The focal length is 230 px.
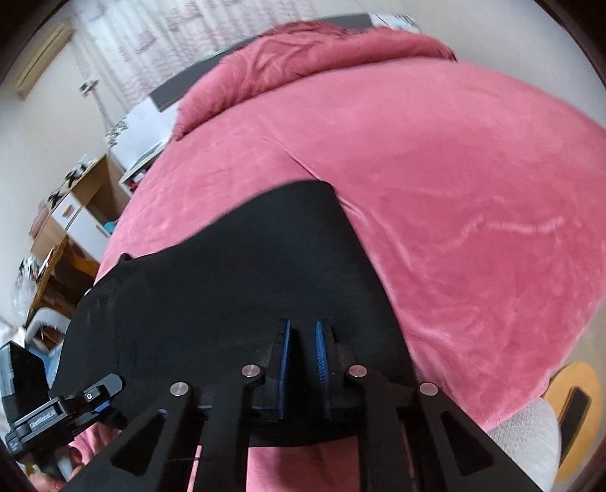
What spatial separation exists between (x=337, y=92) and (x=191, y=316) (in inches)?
27.32

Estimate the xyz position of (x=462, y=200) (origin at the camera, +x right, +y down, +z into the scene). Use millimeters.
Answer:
(174, -71, 205)

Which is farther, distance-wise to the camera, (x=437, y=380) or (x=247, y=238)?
(x=247, y=238)

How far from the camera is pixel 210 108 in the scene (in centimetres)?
93.4

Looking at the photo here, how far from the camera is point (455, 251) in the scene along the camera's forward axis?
7.06 inches

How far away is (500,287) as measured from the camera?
0.147 meters

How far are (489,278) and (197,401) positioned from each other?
22.0 centimetres

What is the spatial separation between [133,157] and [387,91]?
7.300ft

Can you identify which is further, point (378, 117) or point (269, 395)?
point (378, 117)

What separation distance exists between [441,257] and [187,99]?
1353 millimetres

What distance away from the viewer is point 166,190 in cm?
51.1

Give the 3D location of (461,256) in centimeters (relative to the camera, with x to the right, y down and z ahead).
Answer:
(14.2, -0.8, 17.5)

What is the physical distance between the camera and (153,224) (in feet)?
1.370

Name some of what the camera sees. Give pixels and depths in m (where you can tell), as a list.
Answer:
- desk (72, 211)
- pants (227, 273): 0.196 m
- wooden stool (575, 397)

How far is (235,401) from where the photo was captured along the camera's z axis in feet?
0.210

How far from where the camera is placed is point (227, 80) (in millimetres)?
881

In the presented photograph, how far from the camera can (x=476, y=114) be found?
11.82 inches

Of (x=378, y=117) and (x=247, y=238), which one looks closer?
(x=247, y=238)
